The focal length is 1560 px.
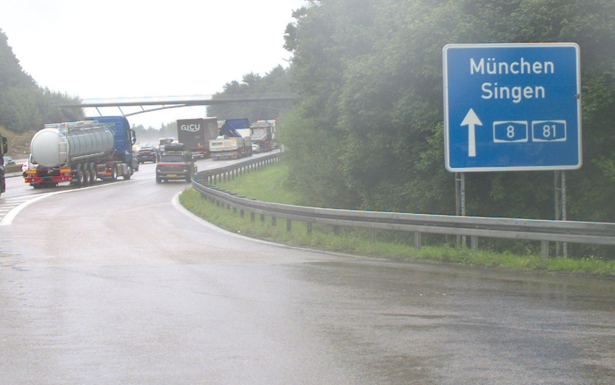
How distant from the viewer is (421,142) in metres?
34.2

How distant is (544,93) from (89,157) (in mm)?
53455

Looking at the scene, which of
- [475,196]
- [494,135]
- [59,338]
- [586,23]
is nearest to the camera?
[59,338]

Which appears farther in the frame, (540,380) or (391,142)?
(391,142)

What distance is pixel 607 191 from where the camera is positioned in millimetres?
31785

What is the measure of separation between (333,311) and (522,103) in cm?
1193

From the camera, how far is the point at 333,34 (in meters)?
51.0

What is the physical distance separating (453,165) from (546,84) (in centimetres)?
503

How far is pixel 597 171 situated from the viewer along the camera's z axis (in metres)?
32.4

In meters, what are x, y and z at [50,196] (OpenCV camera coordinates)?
(-10.53, 0.16, 63.74)

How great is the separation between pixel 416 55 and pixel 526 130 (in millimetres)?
6039

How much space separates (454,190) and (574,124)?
5.59m

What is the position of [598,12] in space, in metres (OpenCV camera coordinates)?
(5.87, -3.59, 31.42)

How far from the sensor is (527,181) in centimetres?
3318

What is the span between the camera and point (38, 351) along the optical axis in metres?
13.0

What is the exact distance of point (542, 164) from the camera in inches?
1108

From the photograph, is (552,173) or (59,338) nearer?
(59,338)

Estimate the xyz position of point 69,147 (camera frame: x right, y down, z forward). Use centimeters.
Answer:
(-1195, -223, 7837)

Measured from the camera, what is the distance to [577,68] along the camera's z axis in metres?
28.1

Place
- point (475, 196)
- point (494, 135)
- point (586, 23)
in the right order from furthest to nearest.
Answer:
point (475, 196) > point (586, 23) > point (494, 135)

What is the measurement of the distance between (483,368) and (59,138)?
6814 cm

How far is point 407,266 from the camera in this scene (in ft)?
81.5
